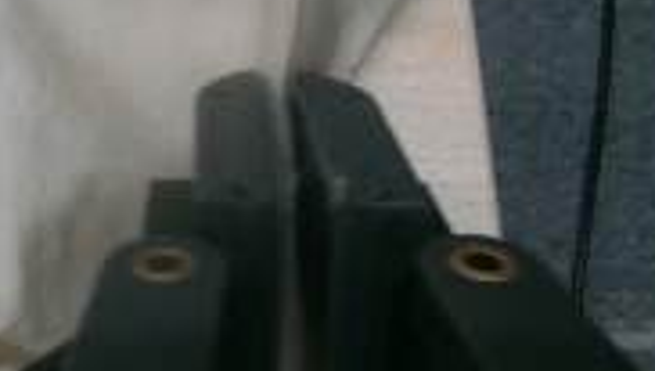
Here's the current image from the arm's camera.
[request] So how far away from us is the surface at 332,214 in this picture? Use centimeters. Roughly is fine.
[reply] 8 centimeters
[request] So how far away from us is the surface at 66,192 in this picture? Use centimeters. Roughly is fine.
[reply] 9 centimeters
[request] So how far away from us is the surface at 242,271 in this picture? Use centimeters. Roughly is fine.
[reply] 8 centimeters
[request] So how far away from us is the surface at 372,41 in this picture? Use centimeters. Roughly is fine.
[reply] 11 centimeters
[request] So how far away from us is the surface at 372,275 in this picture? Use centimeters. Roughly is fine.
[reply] 8 centimeters
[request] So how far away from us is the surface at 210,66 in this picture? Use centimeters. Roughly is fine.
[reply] 9 centimeters
